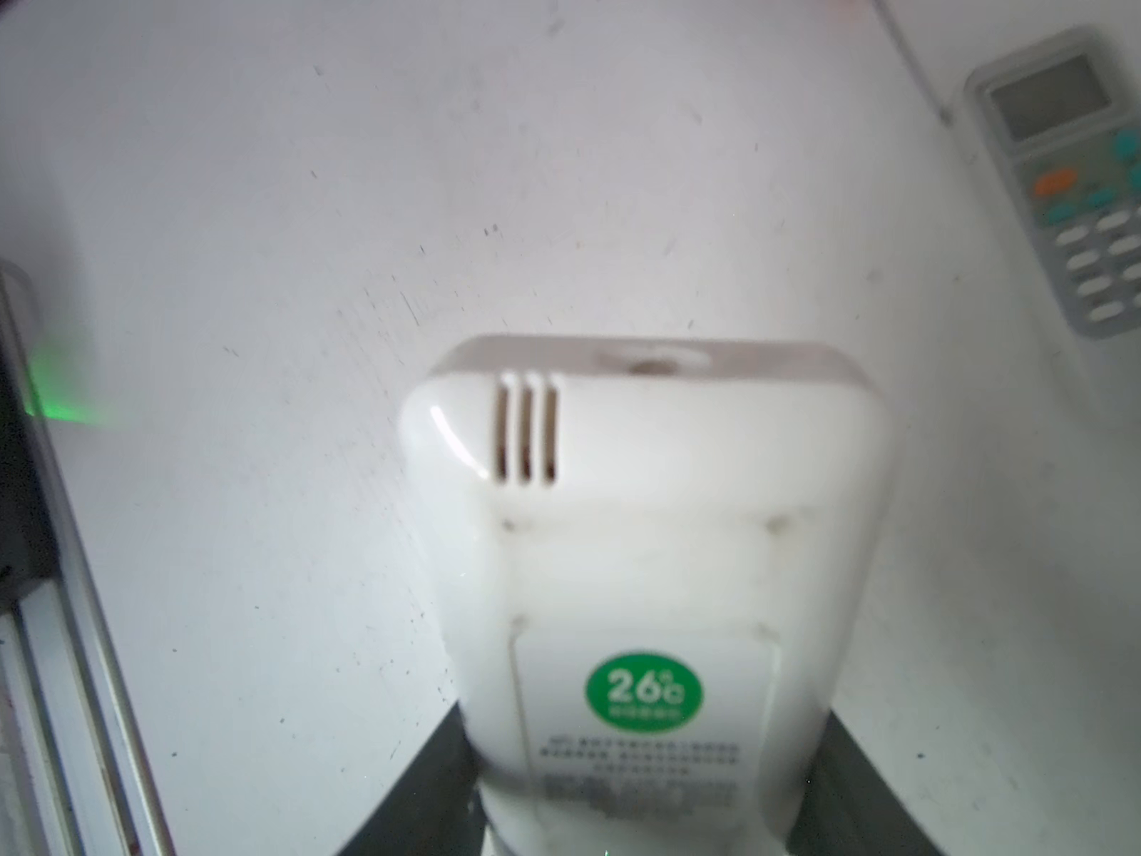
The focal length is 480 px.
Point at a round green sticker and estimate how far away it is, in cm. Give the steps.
Location: (641, 688)
Edge pixels: (585, 692), (702, 692)
Apparent size = 702 − 585 = 117 px
Real size ≈ 1.5 cm
Distance = focal length × real size ÷ apparent size = 480 × 1.5 ÷ 117 = 6.2 cm
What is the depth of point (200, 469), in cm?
24.2
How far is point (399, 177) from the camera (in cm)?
24.2
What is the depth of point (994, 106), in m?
0.18
